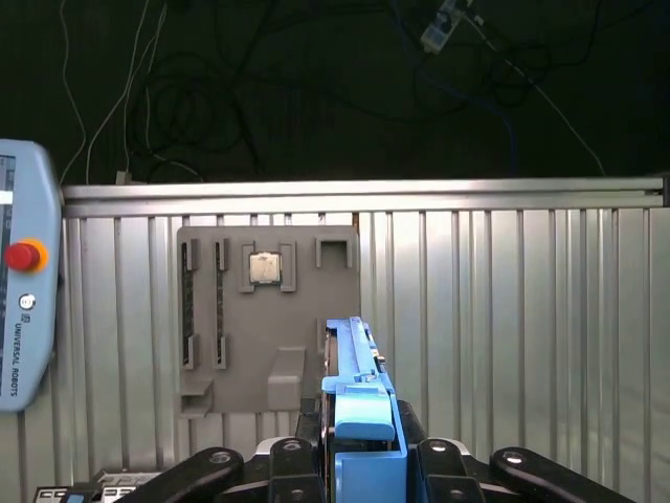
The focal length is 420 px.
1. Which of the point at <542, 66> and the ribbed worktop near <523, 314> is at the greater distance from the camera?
The point at <542, 66>.
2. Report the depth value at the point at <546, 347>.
50 centimetres.
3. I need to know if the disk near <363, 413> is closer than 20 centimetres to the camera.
Yes.
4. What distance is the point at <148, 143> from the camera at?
129 centimetres.
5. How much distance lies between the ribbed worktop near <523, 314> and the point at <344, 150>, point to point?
93 centimetres.
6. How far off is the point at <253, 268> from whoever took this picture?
46 centimetres.
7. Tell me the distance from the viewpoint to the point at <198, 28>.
128 centimetres.
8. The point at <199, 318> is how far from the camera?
47 centimetres.
